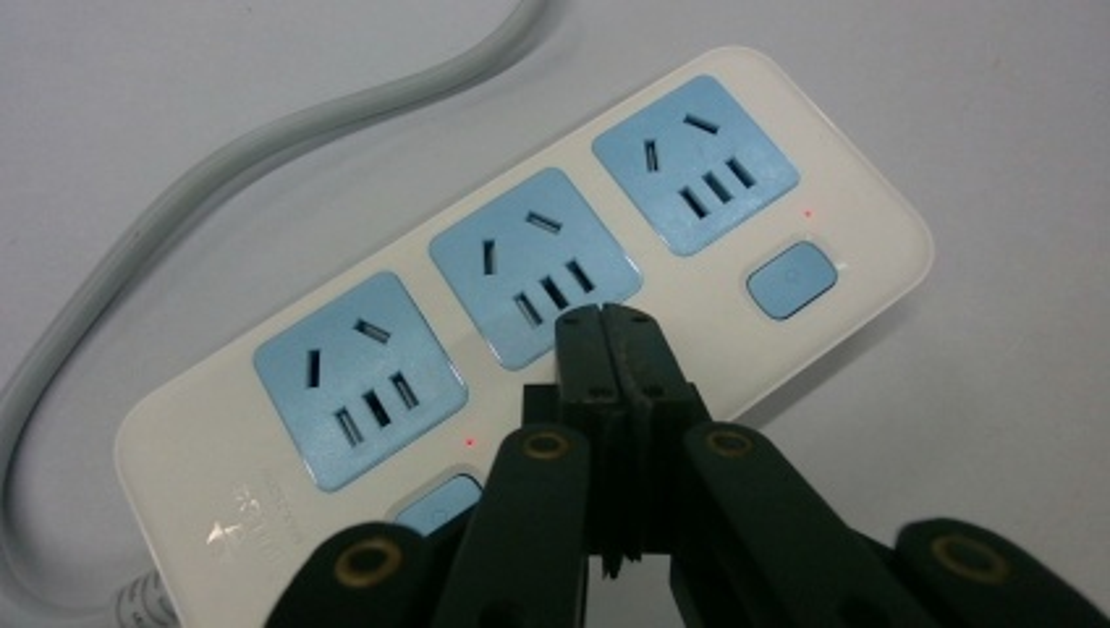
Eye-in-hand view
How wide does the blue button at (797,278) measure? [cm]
1.1 centimeters
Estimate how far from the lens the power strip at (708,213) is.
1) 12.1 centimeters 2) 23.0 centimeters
1
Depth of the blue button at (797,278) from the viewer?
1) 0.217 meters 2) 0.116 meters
2
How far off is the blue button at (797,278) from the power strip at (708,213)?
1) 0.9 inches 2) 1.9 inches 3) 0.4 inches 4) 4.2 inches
1
